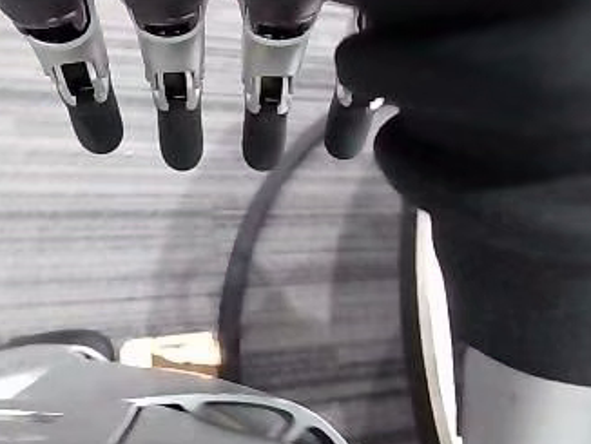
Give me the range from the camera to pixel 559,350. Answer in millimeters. 69mm.
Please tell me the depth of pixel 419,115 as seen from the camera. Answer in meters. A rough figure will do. 0.07m.
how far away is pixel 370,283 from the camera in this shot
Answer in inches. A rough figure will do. 27in.
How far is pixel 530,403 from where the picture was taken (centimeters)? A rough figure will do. 7cm.
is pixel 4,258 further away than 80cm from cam No.
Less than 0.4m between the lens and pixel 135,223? No.
